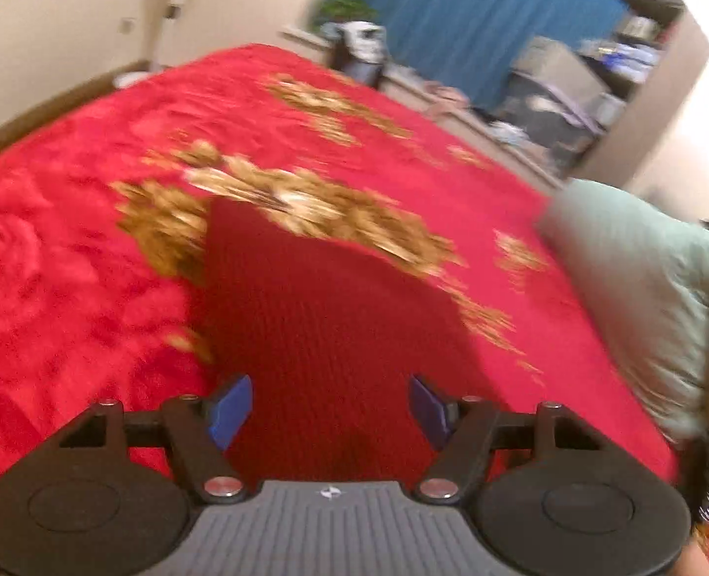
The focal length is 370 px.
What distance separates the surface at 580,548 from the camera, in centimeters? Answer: 3.9 centimeters.
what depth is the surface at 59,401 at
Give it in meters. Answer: Roughly 0.182 meters.
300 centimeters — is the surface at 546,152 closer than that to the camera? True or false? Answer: True.
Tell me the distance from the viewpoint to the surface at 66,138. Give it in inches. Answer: Close to 13.6 inches.
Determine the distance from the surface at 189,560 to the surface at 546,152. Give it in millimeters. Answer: Around 2427 millimeters, point to point.
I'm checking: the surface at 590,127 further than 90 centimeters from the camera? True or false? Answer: True.
